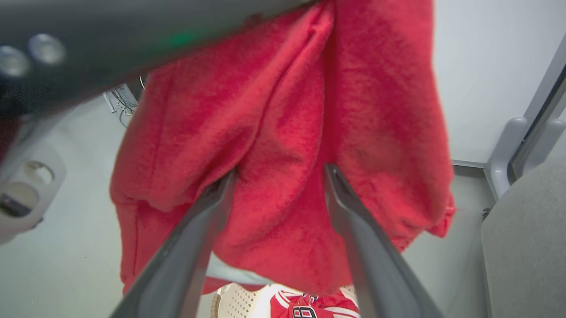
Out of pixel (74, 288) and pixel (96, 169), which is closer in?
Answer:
pixel (74, 288)
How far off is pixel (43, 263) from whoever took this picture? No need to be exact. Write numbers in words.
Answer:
sixty-nine centimetres
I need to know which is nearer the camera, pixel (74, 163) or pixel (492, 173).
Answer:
pixel (492, 173)
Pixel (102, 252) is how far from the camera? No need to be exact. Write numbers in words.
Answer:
seventy-one centimetres
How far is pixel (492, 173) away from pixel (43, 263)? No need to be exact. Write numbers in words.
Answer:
one hundred forty-eight centimetres
